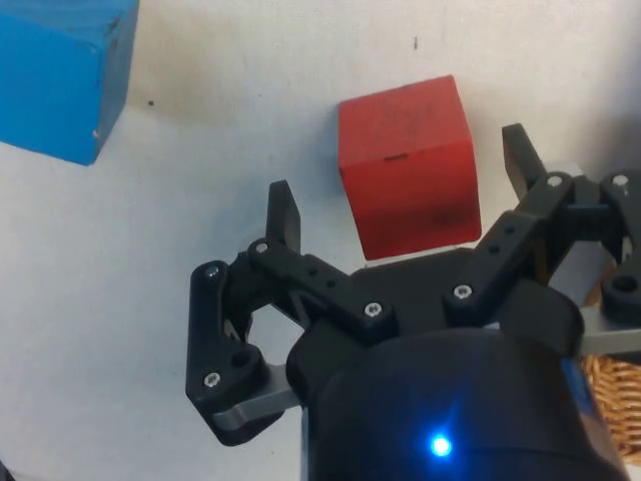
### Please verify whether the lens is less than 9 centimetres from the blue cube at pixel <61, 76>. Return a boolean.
false

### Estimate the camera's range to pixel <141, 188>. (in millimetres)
Roughly 293 millimetres from the viewpoint.

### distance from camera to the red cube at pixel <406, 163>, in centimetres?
Roughly 22.1 centimetres.

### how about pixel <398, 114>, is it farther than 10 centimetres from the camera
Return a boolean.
true

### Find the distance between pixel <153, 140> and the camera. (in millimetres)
I'd estimate 276 millimetres.

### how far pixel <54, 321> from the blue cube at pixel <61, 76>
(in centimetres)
roughly 19.7 centimetres

